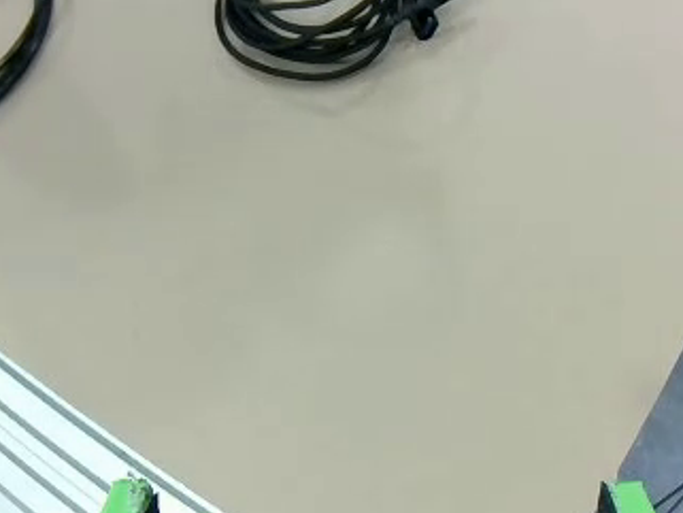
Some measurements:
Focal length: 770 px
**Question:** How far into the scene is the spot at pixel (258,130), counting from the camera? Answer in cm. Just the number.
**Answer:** 46

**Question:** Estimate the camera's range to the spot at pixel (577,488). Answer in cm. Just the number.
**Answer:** 37

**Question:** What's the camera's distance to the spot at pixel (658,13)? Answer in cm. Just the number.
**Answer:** 42

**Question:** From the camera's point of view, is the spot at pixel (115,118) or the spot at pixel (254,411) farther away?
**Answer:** spot at pixel (115,118)

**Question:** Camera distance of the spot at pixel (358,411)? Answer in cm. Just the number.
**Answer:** 40

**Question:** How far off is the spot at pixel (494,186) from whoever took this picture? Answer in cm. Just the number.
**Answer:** 42

